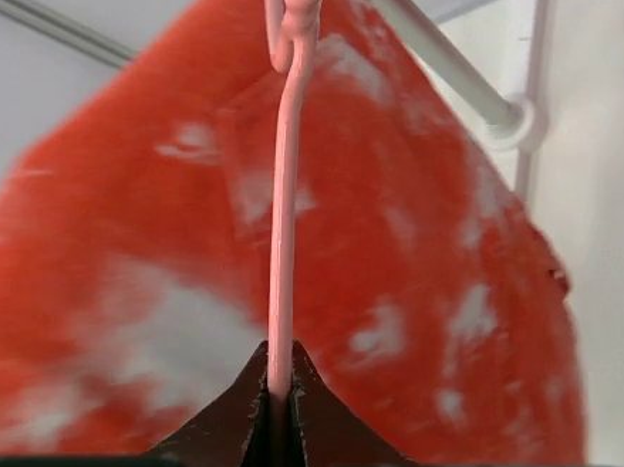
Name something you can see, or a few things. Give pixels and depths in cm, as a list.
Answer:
- trousers [151, 284]: 15.7 cm

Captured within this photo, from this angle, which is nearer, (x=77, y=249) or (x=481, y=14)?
(x=77, y=249)

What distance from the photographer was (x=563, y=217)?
0.495 metres

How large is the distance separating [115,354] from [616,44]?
0.521 m

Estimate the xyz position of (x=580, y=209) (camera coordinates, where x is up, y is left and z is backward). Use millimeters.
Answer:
(20, -230, -486)

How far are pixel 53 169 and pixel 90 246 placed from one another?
25mm

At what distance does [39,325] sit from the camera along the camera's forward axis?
142 millimetres

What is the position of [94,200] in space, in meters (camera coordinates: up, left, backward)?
(0.009, 0.062, -0.156)

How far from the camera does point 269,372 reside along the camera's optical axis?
0.117 m

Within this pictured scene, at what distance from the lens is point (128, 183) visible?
161 millimetres

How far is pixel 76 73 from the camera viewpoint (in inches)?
33.80

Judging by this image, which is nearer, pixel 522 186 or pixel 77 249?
pixel 77 249

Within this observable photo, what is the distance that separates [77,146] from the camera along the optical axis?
16.2 centimetres

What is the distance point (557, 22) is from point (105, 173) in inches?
20.99

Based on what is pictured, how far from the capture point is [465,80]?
0.467m

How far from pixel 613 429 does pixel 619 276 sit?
0.119m

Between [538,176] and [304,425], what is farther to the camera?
[538,176]

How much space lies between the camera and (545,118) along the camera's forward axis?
53.2 cm
